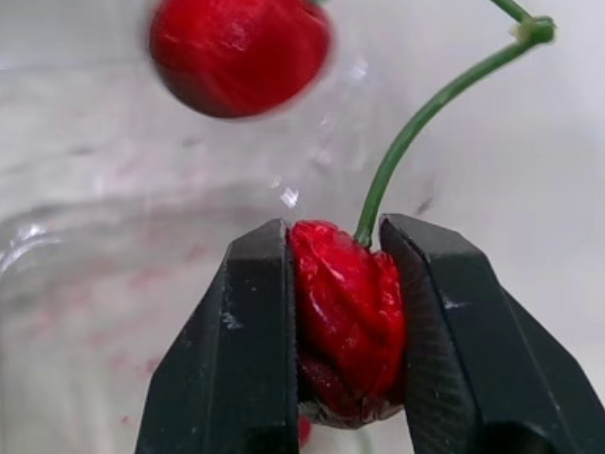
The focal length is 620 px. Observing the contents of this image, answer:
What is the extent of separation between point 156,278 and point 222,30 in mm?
139

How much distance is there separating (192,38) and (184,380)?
54 mm

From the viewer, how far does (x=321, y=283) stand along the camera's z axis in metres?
0.08

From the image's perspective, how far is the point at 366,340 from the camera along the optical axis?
7.9 cm

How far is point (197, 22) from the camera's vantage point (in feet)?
0.31

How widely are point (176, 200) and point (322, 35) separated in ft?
0.44

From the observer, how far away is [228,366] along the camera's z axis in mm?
63

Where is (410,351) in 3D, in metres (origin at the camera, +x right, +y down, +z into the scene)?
(0.013, 0.015, 0.078)

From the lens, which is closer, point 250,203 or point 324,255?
point 324,255

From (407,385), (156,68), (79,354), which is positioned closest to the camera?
(407,385)

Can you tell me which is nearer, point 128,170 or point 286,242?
point 286,242

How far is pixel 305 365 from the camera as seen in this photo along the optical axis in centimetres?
8.0

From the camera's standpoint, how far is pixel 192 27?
3.70 inches

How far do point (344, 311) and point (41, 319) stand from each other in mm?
157

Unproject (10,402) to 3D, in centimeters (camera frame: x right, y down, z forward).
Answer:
(-9.4, 5.6, 19.6)

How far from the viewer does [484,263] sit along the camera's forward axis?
0.08 meters

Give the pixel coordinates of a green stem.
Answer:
[432, 107]

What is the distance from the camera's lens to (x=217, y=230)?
22.7cm
